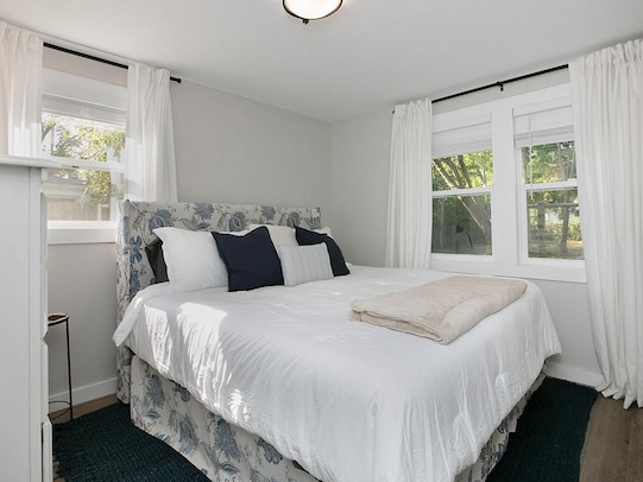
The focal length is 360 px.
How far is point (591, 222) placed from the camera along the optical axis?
2.60m

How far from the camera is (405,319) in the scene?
1.38 m

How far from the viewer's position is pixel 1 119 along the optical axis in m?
2.09

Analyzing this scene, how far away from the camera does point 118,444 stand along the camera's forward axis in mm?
1925

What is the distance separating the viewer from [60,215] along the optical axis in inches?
94.2

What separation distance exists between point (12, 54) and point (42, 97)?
0.26 meters

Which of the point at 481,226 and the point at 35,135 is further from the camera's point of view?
the point at 481,226

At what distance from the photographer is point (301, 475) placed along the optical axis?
4.15 feet

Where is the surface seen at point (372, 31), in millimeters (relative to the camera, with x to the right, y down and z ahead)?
(324, -1342, 2327)

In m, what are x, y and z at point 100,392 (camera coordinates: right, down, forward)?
(-1.56, 1.07, 2.49)

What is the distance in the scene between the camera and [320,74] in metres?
2.94

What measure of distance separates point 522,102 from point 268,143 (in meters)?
2.28

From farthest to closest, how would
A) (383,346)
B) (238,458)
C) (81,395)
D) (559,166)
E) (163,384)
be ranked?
(559,166), (81,395), (163,384), (238,458), (383,346)

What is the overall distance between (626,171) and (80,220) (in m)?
3.74

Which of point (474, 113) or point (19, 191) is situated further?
point (474, 113)

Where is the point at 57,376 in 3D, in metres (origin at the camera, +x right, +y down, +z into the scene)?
(-1.74, 0.90, 2.33)

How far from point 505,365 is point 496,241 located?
1.85m

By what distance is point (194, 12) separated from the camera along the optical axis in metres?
2.09

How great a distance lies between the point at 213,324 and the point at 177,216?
4.24 ft

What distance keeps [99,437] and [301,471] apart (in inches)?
56.0

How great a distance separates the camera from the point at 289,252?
257 centimetres

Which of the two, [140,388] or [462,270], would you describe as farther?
[462,270]

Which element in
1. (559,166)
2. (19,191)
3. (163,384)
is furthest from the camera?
(559,166)
